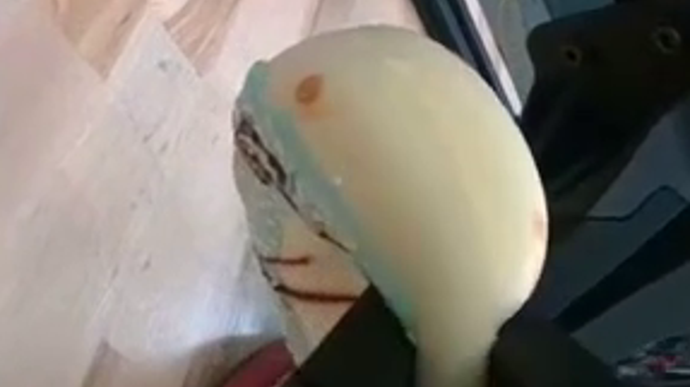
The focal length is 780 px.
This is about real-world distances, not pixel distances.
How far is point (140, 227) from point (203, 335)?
51mm

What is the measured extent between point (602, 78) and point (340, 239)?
72 mm

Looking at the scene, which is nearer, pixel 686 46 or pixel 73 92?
pixel 686 46

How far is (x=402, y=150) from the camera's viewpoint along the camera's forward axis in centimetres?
9.1

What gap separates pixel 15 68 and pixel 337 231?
0.633ft

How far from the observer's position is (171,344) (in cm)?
29.2

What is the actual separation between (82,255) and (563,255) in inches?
7.16

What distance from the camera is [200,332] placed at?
0.307m

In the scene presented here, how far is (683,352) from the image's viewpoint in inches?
7.55

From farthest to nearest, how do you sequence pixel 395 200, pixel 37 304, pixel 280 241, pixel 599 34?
pixel 37 304
pixel 599 34
pixel 280 241
pixel 395 200

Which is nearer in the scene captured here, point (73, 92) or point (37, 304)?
point (37, 304)

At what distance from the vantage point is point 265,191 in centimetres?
11.1

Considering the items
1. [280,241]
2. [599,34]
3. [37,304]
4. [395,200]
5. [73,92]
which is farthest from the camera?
[73,92]

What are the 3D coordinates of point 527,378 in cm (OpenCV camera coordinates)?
(1.7, 1.8, 7.4)

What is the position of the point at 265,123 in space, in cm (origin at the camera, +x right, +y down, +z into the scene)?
(-1.0, -0.9, 10.3)

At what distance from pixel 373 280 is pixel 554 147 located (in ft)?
0.234

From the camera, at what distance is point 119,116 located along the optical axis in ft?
0.952

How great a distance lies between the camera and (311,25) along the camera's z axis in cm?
45.2

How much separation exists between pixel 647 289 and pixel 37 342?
0.181 meters

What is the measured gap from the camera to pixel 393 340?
84mm

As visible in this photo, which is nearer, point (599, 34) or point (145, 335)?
point (599, 34)

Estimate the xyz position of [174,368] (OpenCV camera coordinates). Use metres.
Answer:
(-0.062, 0.064, 0.291)

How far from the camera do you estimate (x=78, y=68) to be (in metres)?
0.275
